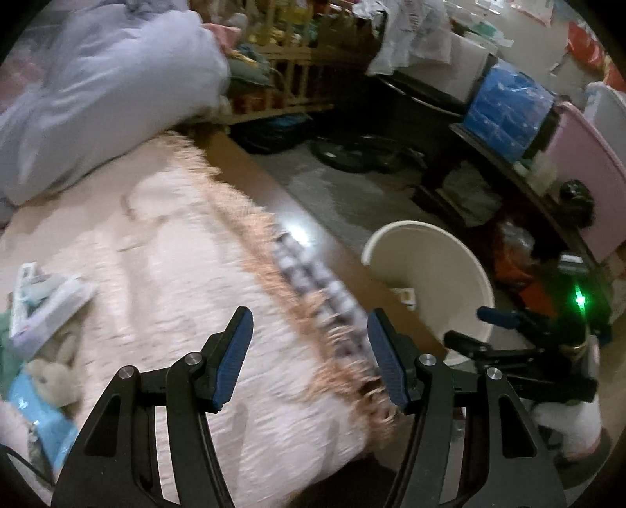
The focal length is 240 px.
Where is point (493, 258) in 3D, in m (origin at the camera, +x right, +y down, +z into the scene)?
(0.775, 0.014, 0.804)

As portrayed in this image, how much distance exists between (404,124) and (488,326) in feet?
3.868

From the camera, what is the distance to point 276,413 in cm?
14.4

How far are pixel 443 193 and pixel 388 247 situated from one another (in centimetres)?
71.2

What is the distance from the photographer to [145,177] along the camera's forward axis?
0.813 feet

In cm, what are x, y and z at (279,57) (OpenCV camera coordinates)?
(-12.1, -78.9, 71.6)

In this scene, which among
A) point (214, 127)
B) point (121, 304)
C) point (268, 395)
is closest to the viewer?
point (268, 395)

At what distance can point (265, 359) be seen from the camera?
16.8cm

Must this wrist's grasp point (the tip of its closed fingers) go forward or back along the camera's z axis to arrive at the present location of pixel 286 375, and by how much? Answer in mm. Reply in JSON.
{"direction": "forward", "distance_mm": 32}

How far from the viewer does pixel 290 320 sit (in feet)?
0.605

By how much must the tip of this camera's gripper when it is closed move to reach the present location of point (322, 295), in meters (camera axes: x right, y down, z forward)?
(0.011, -0.003, 0.059)

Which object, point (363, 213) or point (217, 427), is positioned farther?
point (363, 213)

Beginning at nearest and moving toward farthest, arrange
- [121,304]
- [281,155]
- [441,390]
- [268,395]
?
[441,390] → [268,395] → [121,304] → [281,155]

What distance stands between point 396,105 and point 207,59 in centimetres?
110.4

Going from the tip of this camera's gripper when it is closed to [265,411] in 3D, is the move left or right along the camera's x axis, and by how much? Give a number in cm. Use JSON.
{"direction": "left", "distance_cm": 3.1}

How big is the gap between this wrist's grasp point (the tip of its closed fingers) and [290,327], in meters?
0.059

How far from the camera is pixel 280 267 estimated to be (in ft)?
0.652

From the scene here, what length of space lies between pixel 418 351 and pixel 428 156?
1.381 m

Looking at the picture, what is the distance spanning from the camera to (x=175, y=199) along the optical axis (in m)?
0.237

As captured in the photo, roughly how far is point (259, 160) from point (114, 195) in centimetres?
88.9

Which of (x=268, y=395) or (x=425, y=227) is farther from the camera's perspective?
(x=425, y=227)

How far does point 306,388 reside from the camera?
156 millimetres

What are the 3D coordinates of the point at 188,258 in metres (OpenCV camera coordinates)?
(-0.113, 0.003, 0.205)

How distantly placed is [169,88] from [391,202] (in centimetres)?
97.7

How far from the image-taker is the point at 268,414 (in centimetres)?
14.2

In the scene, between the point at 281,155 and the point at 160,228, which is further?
the point at 281,155

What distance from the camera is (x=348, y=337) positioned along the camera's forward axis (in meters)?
0.177
